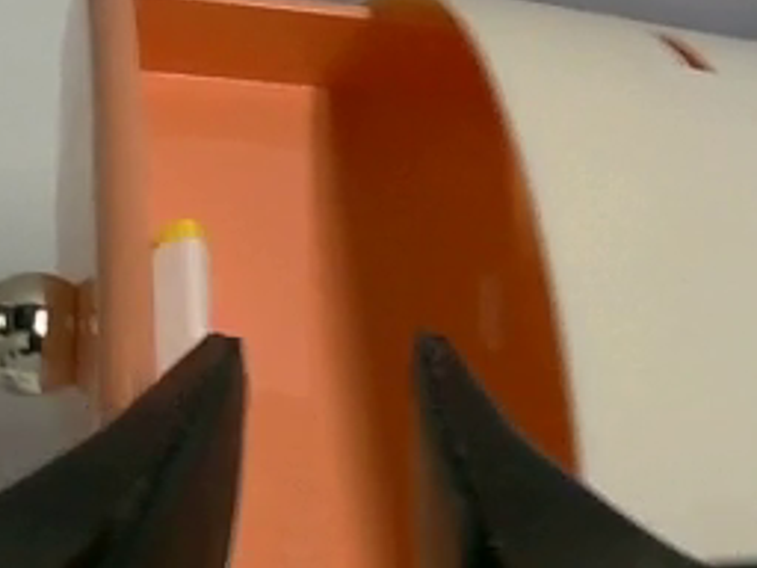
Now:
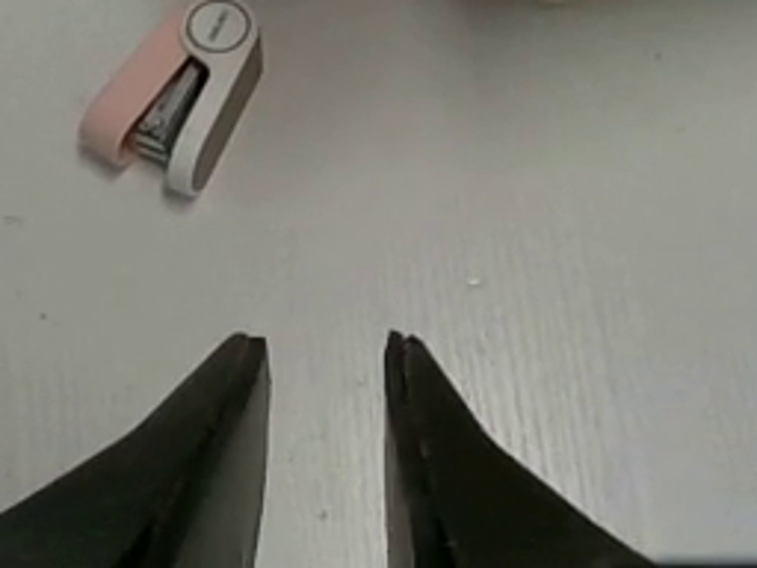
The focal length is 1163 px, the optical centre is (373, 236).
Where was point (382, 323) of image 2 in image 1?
out of view
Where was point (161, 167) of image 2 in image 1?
out of view
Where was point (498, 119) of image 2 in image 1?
out of view
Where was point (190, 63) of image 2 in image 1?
out of view
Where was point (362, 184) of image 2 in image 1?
out of view
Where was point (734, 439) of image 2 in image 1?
out of view
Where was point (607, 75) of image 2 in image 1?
out of view
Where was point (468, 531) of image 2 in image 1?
on the gripper
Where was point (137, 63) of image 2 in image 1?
out of view
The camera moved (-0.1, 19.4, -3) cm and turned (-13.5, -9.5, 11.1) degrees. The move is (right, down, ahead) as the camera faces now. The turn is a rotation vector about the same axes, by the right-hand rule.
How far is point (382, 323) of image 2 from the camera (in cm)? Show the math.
In image 1: out of view, so can't triangulate
Estimated depth ≈ 37.5 cm
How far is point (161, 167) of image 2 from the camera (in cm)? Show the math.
In image 1: out of view, so can't triangulate
Estimated depth ≈ 39.0 cm
